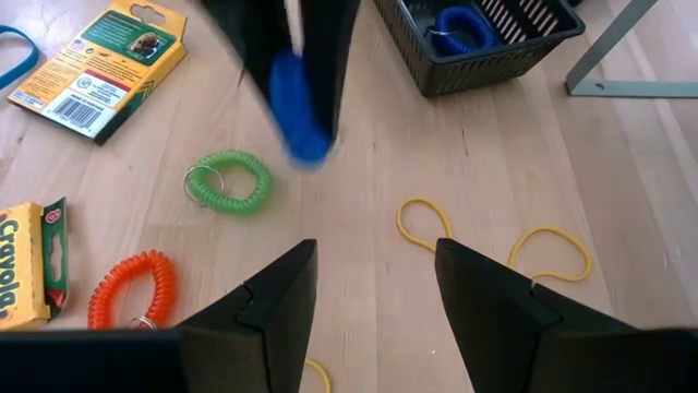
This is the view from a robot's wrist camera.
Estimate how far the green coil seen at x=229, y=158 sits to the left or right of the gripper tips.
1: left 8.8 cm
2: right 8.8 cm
1
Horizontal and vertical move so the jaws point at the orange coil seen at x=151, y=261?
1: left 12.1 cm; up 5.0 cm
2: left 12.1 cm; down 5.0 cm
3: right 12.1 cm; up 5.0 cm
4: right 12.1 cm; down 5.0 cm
2
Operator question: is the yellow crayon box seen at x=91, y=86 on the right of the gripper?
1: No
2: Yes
1
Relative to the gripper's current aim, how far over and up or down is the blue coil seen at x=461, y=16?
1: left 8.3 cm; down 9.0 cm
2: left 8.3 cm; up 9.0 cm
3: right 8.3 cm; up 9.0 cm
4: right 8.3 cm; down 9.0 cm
3
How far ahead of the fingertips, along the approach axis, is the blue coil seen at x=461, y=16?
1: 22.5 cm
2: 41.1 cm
1
